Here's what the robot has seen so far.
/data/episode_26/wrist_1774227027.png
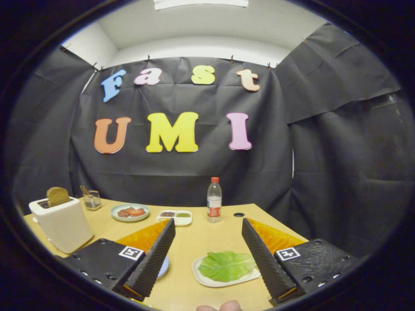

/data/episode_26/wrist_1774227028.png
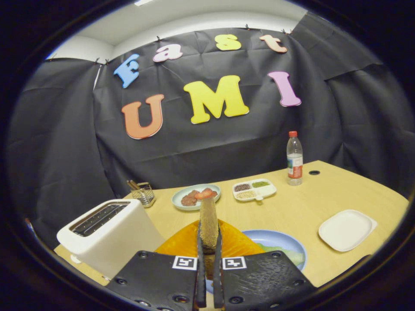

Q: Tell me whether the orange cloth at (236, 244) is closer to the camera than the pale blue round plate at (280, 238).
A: yes
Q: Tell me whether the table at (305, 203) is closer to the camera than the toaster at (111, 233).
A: no
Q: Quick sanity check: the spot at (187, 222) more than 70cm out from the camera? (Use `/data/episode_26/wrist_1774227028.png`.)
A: no
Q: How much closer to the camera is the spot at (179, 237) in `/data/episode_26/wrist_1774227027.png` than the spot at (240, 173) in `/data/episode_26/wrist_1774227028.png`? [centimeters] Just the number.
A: 43.2
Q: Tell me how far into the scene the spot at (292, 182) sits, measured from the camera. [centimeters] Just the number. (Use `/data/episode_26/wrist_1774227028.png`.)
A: 46.4
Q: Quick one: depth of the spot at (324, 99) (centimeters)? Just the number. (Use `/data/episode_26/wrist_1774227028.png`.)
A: 64.9
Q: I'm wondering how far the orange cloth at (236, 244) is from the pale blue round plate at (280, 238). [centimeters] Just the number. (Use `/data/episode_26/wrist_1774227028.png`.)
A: 20.4
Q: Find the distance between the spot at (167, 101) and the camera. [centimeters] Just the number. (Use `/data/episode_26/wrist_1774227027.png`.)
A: 93.1
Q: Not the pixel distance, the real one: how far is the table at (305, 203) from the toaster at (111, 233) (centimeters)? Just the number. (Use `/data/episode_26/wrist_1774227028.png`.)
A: 47.9
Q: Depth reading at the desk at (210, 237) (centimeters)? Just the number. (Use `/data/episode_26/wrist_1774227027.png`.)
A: 40.7
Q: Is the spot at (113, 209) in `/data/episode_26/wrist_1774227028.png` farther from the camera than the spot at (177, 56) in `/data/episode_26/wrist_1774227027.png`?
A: no
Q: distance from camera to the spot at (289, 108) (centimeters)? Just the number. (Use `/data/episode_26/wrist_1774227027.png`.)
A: 91.5
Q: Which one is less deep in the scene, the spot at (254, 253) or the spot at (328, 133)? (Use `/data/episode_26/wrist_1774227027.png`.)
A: spot at (254, 253)
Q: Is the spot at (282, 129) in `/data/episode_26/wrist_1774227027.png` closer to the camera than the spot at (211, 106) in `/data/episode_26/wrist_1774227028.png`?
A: no
